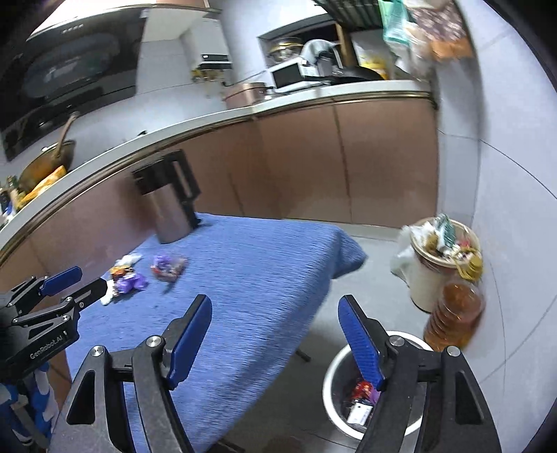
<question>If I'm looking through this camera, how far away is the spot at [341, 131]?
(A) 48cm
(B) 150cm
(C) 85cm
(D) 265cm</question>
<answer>(C) 85cm</answer>
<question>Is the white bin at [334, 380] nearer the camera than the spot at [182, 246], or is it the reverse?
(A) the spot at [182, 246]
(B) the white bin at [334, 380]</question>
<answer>(B) the white bin at [334, 380]</answer>
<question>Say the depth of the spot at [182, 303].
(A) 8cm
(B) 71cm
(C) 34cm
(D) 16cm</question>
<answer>(C) 34cm</answer>
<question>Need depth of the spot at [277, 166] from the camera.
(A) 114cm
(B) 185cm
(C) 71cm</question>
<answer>(A) 114cm</answer>
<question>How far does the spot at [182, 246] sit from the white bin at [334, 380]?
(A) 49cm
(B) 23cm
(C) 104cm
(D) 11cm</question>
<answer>(A) 49cm</answer>
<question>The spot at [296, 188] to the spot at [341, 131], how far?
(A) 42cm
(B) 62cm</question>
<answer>(A) 42cm</answer>
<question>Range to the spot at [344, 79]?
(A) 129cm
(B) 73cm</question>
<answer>(B) 73cm</answer>
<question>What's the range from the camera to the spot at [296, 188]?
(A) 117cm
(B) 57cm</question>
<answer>(A) 117cm</answer>
